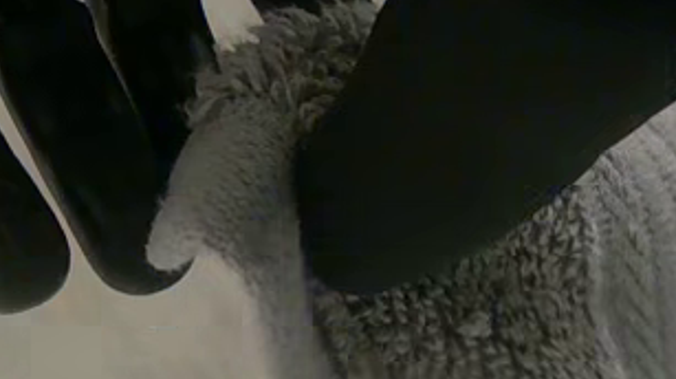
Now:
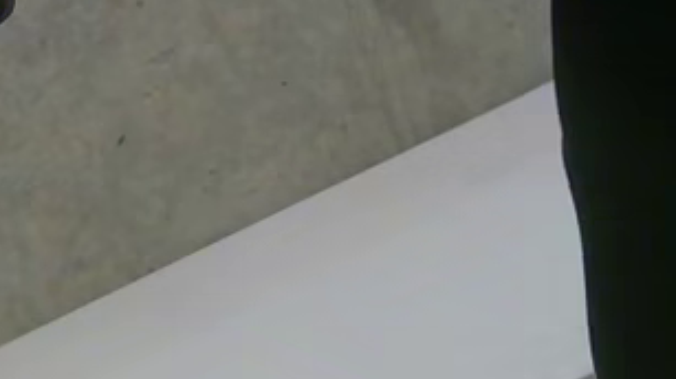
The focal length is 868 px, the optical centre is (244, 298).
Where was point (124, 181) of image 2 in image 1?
[228, 354]
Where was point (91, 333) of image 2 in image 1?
out of view
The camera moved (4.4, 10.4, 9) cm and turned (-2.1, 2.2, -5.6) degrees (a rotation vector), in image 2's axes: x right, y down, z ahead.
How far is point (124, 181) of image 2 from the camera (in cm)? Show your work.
Match in image 1: (228, 354)
Lens distortion: small
With the camera's turn undone = (228, 354) rotated by (2.1, -2.2, 5.6) degrees = (191, 319)
Disparity in y = 319 - 181 = 138 px
Pixels from centre = 319 - 298 = 21 px
Depth = (focal length × move down - pixels from centre × move ahead) / disparity = (868 × 10.4 - 21 × 9) / 138 = (9027.2 - 189) / 138 = 8838.2 / 138 = 64.0 cm
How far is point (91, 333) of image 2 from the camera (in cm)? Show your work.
Match in image 1: out of view, so can't triangulate
Estimated depth ≈ 58.5 cm
